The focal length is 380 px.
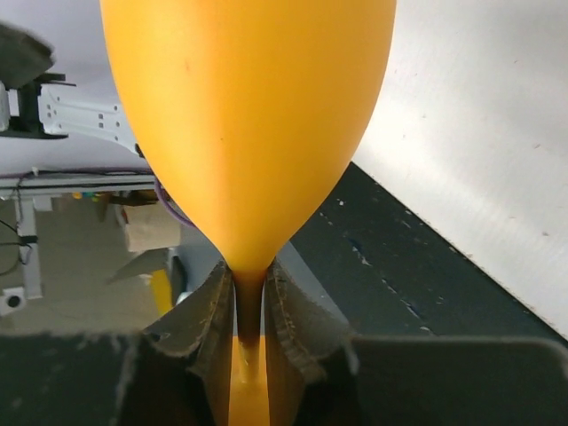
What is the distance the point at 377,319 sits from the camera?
333mm

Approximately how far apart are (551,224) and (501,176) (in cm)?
3.8

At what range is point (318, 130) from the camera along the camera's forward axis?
0.295ft

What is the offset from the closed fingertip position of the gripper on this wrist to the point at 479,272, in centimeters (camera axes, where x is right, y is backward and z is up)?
(13.8, -10.7, -2.0)

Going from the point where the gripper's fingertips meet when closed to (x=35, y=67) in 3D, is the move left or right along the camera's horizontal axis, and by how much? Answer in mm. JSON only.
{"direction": "left", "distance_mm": 105}

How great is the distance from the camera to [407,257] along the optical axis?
0.304 metres

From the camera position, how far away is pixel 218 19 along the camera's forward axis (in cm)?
7.4

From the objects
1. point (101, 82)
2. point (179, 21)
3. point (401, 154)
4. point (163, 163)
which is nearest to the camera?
point (179, 21)

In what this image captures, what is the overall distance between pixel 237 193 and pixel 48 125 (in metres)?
0.483

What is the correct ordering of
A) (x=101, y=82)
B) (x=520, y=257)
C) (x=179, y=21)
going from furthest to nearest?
(x=101, y=82)
(x=520, y=257)
(x=179, y=21)

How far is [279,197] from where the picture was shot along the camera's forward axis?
3.81 inches

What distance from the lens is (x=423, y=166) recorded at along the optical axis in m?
0.286

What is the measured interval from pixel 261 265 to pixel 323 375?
0.074 metres

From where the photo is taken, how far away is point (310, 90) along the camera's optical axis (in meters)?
0.084

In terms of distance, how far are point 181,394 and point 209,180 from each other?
54 millimetres

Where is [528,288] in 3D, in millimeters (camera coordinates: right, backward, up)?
(141, -230, -44)

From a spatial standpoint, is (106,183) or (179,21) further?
(106,183)

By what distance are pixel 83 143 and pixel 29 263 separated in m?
0.264

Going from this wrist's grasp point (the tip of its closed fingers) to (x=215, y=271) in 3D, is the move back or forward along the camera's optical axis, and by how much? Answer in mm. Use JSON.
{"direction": "back", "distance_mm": 28}

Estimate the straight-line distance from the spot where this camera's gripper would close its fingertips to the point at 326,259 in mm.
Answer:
249

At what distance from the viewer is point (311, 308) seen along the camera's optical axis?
3.67 inches

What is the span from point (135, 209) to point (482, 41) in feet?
2.369

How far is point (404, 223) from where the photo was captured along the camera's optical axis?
306 millimetres

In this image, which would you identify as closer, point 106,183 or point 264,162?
point 264,162

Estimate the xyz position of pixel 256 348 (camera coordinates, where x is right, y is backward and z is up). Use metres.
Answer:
(-0.010, -0.127, -0.045)

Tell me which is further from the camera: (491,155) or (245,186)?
(491,155)

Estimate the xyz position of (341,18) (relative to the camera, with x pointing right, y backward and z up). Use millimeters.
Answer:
(12, -80, 40)
